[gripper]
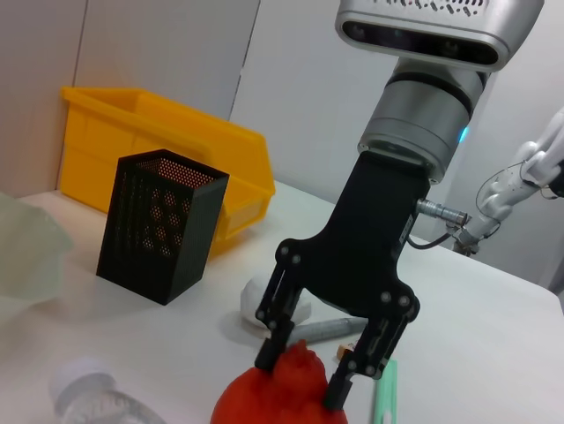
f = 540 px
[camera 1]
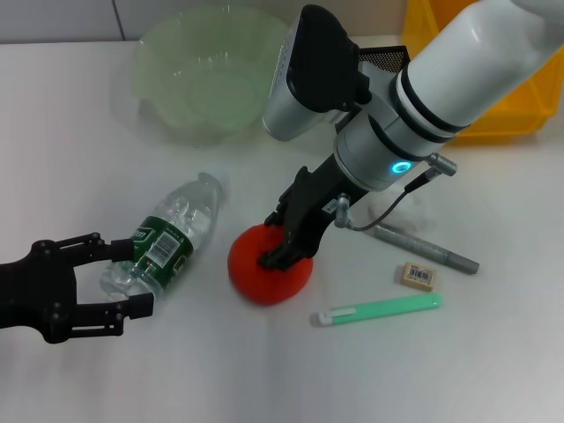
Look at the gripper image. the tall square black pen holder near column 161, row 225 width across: 4 in
